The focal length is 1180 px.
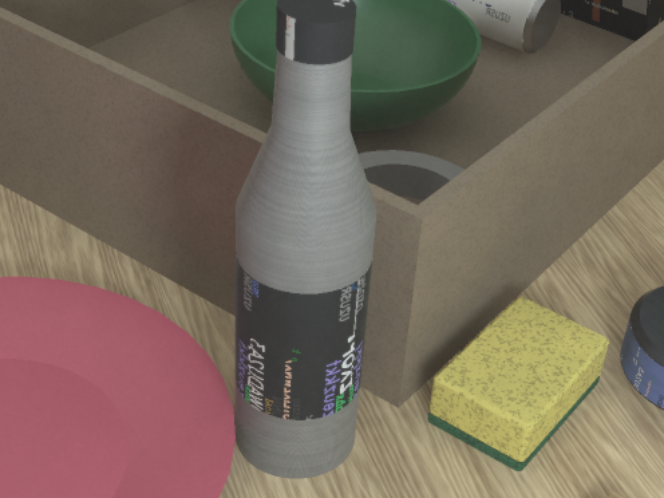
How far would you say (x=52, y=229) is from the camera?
2.338 feet

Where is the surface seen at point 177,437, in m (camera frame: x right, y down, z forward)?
(-0.074, 0.090, 0.567)

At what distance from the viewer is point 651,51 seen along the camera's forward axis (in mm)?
698

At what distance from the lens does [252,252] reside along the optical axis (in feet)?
1.62

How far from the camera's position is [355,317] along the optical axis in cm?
51.8

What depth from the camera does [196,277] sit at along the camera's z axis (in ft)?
2.18

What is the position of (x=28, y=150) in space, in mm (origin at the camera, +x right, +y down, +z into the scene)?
(-178, -58, 709)

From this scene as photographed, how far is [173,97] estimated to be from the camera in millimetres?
608

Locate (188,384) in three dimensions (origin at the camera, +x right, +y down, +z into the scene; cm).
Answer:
(-7.2, 6.8, 59.2)

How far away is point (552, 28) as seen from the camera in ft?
3.04

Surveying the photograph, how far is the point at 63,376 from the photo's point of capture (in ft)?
1.99

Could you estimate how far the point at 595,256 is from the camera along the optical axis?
722 mm
